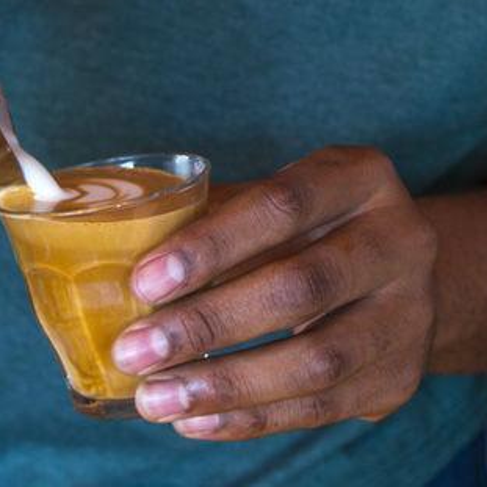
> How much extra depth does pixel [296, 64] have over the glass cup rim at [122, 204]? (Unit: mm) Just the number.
151
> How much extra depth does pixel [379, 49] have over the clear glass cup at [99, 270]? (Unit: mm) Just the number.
143
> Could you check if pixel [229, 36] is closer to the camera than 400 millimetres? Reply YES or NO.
NO
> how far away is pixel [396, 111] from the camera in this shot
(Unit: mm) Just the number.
822
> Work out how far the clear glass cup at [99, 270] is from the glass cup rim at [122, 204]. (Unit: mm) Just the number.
25
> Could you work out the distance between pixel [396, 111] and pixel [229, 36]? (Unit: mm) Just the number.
74
